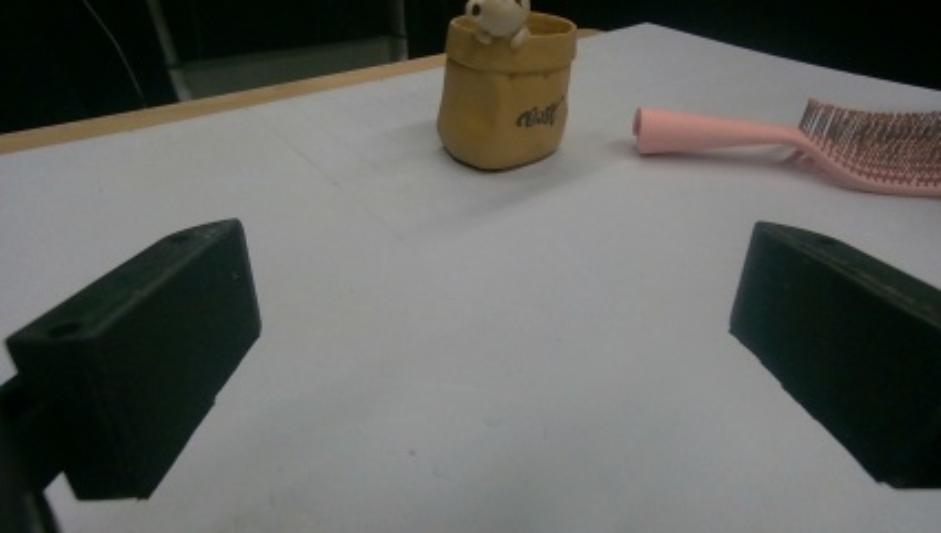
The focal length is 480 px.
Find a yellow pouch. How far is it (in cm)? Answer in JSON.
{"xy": [504, 94], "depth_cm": 27.0}
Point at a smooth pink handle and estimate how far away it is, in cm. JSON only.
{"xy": [669, 129], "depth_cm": 30.6}
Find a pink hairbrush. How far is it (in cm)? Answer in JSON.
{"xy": [873, 149], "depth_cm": 30.4}
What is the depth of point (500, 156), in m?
0.29
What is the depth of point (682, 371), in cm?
17.9
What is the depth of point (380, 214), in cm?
25.8
